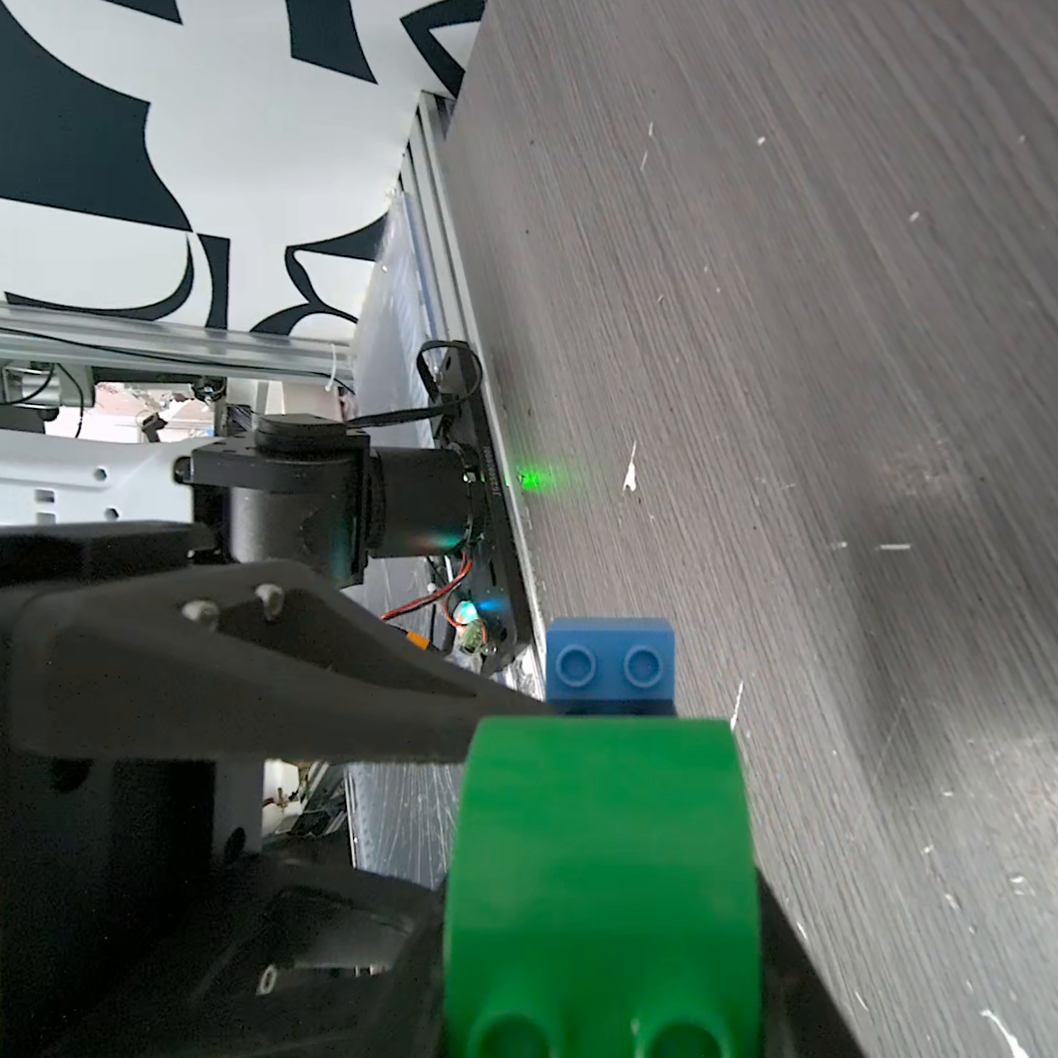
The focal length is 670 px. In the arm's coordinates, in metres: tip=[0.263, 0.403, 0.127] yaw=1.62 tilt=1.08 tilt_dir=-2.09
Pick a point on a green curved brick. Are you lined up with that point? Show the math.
Green curved brick: at (600, 911)
Going straight down, the gripper lands at: (1022, 762)
Error right in the picture ~ 0.024 m (measured parallel to the ground, though from here the point appears left of the landing spot)
Error up in the picture ~ 0.012 m (measured parallel to the ground, though from here the point appears below the landing spot)
Picture right, in the arm's axes = (cos(yaw), sin(yaw)) = (cos(1.62), sin(1.62)) = (-0.049, 0.999)
Picture up, in the arm's axes = (-sin(yaw), cos(yaw)) = (-0.999, -0.049)
Move = error right * picture right + error up * picture up = 0.024 * (-0.049, 0.999) + 0.012 * (-0.999, -0.049) = (-0.013, 0.023) m
Target = tip + move = (0.263, 0.403) + (-0.013, 0.023) = (0.250, 0.426) m
Length of the move = sqrt((-0.013)**2 + 0.023**2) = 0.026 m
Lined up (within 0.02 m)? 0.026 >= 0.02, so no
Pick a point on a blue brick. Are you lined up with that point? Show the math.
Blue brick: at (606, 658)
Going straight down, the gripper lands at: (1022, 762)
Error right in the picture ~ -0.054 m
Error up in the picture ~ 0.021 m
Picture right, in the arm's axes = (cos(yaw), sin(yaw)) = (cos(1.62), sin(1.62)) = (-0.049, 0.999)
Picture up, in the arm's axes = (-sin(yaw), cos(yaw)) = (-0.999, -0.049)
Move = error right * picture right + error up * picture up = -0.054 * (-0.049, 0.999) + 0.021 * (-0.999, -0.049) = (-0.018, -0.055) m
Target = tip + move = (0.263, 0.403) + (-0.018, -0.055) = (0.245, 0.348) m
Length of the move = sqrt((-0.018)**2 + (-0.055)**2) = 0.058 m
Lined up (within 0.02 m)? 0.058 >= 0.02, so no
